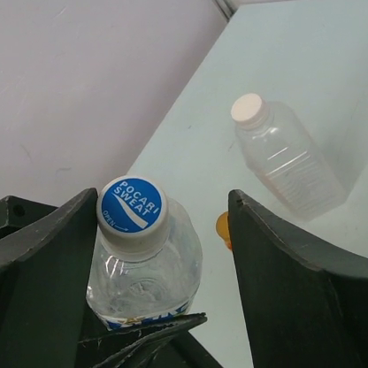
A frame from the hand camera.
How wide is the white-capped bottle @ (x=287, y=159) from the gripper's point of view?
0.08m or so.
